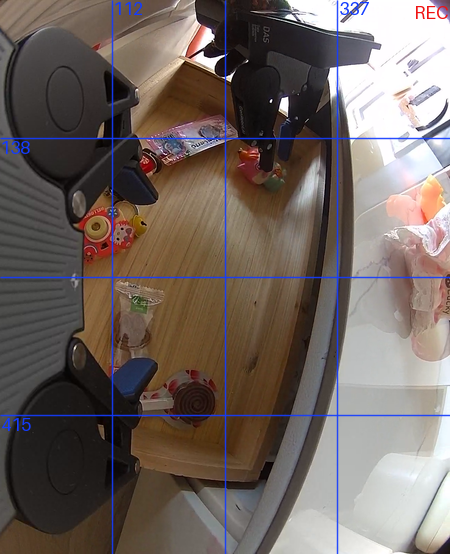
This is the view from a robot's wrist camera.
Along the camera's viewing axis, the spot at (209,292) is 10.1 in out.
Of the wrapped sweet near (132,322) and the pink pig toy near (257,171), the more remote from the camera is the pink pig toy.
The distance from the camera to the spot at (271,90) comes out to 7.5 in.
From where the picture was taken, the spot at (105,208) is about 8.9 in away.
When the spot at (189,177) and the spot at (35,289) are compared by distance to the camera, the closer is the spot at (35,289).
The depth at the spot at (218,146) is 11.9 in.
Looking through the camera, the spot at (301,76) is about 7.5 in away.
